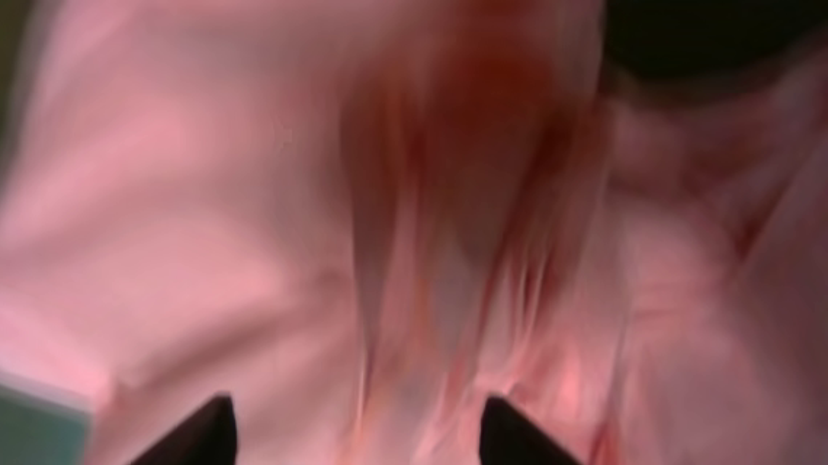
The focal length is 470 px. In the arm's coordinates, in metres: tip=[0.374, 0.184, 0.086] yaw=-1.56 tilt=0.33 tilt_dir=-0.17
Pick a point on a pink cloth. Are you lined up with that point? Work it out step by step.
Pink cloth: at (331, 217)
Going straight down, the gripper lands at: (346, 322)
Error right in the picture ≈ -0.006 m
Error up in the picture ≈ 0.041 m
Picture right, in the arm's axes = (cos(yaw), sin(yaw)) = (cos(-1.56), sin(-1.56)) = (0.011, -1.000)
Picture up, in the arm's axes = (-sin(yaw), cos(yaw)) = (1.000, 0.011)
Move = error right × picture right + error up × picture up = -0.006 × (0.011, -1.000) + 0.041 × (1.000, 0.011) = (0.041, 0.006) m
Goal = tip + move = (0.374, 0.184) + (0.041, 0.006) = (0.415, 0.190) m
Distance to move = √(0.041² + 0.006²) = 0.041 m
Lined up (within 0.02 m)? 0.041 ≥ 0.02, so no
